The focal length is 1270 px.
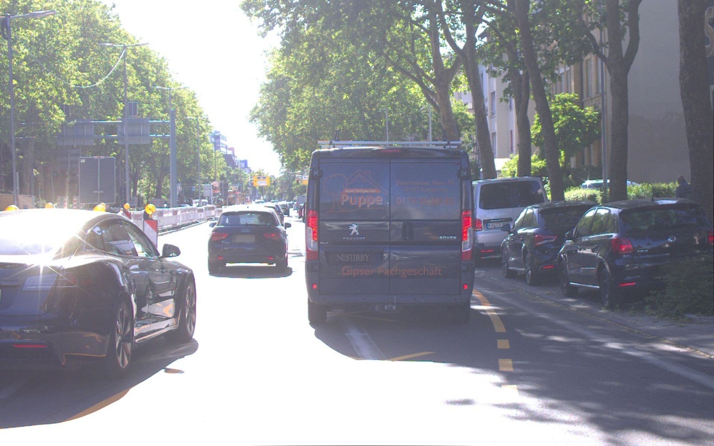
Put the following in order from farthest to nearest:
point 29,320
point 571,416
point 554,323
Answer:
point 554,323
point 29,320
point 571,416

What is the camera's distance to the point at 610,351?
13.0 metres

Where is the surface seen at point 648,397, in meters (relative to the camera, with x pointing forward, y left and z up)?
(9.91, -2.29, -1.39)

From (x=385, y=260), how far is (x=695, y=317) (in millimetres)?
3873

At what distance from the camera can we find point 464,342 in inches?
540

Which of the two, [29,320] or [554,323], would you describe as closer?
[29,320]

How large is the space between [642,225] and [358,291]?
14.4 ft

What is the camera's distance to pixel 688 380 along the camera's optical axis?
1084 centimetres

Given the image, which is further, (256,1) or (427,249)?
(256,1)

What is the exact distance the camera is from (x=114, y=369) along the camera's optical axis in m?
10.1

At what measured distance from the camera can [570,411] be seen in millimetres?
9259

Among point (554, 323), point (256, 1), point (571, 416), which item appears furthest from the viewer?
point (256, 1)

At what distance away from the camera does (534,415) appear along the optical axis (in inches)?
357

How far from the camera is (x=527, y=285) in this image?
22.6 m

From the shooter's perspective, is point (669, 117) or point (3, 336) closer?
point (3, 336)

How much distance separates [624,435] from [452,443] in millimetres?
1162

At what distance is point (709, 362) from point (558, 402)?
2960 mm

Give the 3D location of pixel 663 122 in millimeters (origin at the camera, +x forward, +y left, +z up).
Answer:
(61543, -14929, 4621)

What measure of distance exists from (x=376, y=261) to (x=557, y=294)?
661 cm

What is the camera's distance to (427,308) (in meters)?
14.6

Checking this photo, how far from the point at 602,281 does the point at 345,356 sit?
6.41 meters

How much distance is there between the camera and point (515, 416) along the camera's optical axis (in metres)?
9.06

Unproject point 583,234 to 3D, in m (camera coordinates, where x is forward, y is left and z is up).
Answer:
(19.09, -3.43, -0.24)
